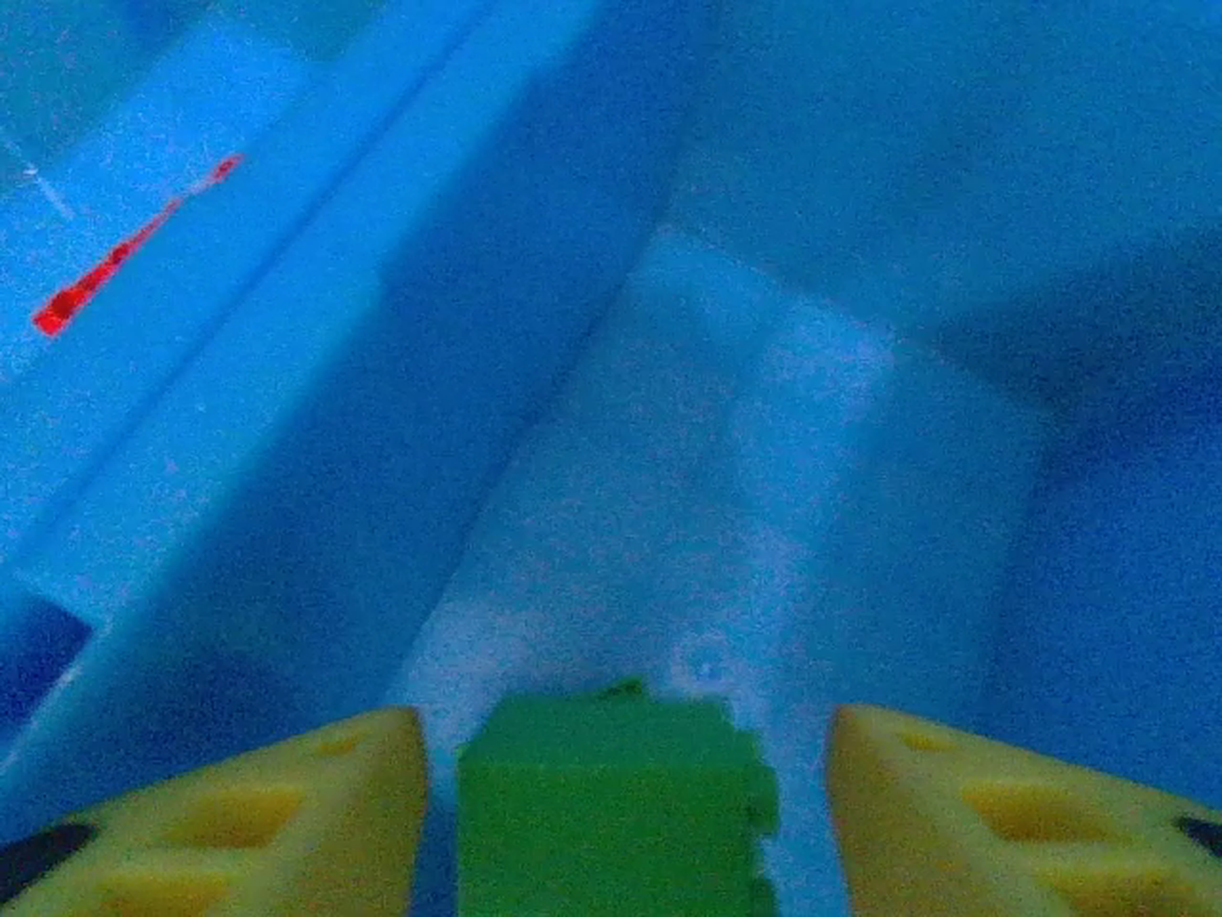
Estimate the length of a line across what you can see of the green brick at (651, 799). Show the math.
Physical size ≈ 4.1 cm
Edges: (457, 799), (778, 799)
Size in the image = 778 - 457 = 321 px
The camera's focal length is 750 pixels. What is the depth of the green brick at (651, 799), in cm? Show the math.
Distance = focal length × physical size / size in the image = 750 × 4.1 / 321 = 9.6 cm
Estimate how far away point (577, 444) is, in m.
0.187
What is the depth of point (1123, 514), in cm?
16.6
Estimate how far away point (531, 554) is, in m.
0.176
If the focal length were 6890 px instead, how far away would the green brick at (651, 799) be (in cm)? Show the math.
Distance = focal length × physical size / size in the image = 6890 × 4.1 / 321 = 88.0 cm
